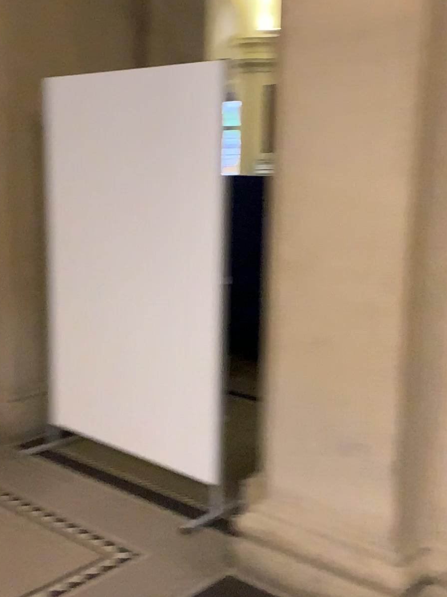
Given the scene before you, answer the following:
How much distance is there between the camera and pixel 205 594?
9.31 ft

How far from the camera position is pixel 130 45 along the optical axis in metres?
4.83

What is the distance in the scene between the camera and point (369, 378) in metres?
2.64

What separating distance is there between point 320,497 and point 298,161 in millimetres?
1183

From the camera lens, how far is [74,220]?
12.9 ft

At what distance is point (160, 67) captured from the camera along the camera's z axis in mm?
3449

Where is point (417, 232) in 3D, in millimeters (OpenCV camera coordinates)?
(630, -215, 2568)

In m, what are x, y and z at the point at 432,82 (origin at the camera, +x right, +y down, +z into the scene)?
(0.66, -0.68, 2.49)

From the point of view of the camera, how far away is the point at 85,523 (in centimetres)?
336

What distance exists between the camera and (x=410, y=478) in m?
2.72

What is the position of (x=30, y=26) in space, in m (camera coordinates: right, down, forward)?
(-1.02, -1.43, 4.18)

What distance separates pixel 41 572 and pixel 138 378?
3.49 feet

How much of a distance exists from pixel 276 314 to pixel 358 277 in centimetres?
40

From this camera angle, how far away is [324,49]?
103 inches

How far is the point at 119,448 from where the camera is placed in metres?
3.92

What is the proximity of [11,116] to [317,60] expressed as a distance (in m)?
2.13

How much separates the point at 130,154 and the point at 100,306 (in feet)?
2.53
